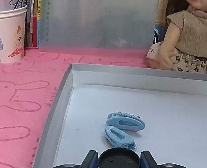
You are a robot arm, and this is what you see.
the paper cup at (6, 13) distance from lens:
32.4 cm
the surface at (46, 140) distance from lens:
17.1 cm
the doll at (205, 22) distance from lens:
32.7 cm
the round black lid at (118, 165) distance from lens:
16.0 cm
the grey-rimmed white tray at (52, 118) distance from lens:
19.4 cm
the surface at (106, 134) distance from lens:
20.9 cm
